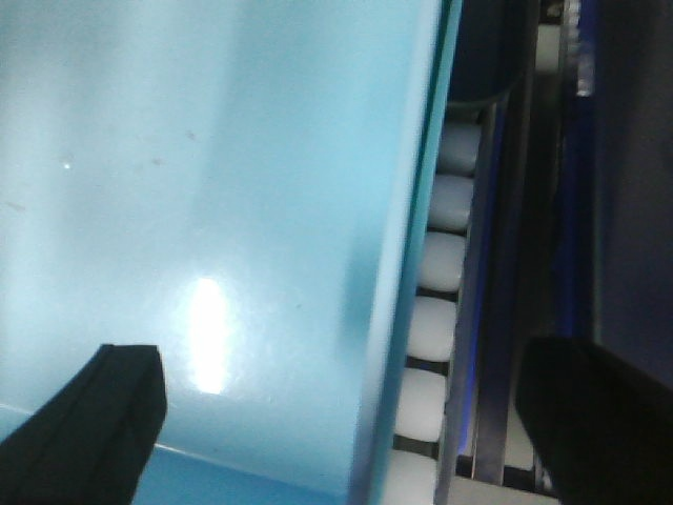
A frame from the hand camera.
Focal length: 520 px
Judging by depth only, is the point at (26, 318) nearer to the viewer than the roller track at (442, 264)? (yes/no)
yes
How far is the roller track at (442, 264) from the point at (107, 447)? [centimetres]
about 20.1 cm
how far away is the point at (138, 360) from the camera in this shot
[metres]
about 0.097 m
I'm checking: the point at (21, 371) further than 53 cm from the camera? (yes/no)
no
